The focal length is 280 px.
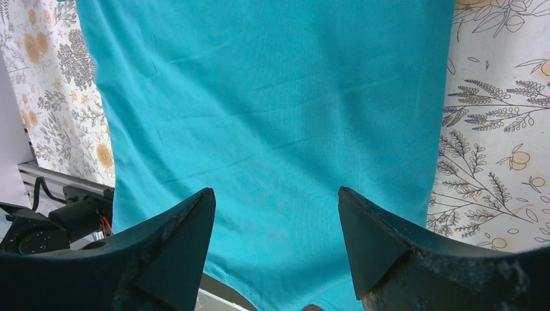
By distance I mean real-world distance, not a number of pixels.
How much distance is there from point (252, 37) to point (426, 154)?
18.4cm

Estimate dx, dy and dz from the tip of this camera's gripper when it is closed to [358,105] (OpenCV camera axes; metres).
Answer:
(0.068, -0.063, 0.083)

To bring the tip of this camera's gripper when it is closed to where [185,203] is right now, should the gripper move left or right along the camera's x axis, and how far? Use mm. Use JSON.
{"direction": "left", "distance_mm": 38}

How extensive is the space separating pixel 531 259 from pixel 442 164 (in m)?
0.20

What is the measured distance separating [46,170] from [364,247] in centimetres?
70.4

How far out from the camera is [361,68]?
0.22m

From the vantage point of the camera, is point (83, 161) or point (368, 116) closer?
point (368, 116)

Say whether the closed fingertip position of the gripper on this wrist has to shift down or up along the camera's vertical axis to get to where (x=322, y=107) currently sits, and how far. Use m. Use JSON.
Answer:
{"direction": "up", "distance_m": 0.064}

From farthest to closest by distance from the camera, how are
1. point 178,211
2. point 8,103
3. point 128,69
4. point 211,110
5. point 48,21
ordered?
1. point 8,103
2. point 48,21
3. point 128,69
4. point 211,110
5. point 178,211

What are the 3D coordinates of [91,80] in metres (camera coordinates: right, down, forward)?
(-0.272, -0.115, 0.407)

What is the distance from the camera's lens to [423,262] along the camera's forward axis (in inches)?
2.46

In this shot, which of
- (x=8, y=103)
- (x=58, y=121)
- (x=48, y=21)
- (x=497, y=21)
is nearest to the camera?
(x=497, y=21)

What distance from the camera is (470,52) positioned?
0.622 feet

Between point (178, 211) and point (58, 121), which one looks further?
point (58, 121)

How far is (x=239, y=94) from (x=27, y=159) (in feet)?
2.17

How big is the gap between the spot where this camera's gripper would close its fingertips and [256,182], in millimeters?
162

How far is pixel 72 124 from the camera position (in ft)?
1.54

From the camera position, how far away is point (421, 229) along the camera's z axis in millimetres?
89

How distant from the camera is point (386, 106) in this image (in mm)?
221

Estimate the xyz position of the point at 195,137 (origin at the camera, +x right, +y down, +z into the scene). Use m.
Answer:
(-0.098, -0.025, 0.335)

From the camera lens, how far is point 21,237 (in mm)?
388

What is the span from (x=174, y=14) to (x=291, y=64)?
0.15 metres

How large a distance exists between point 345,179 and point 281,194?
0.07 m

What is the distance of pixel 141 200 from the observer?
0.43m

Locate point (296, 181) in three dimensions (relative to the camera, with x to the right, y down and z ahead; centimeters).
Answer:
(1.9, 2.3, 28.4)

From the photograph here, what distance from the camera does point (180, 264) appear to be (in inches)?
3.86
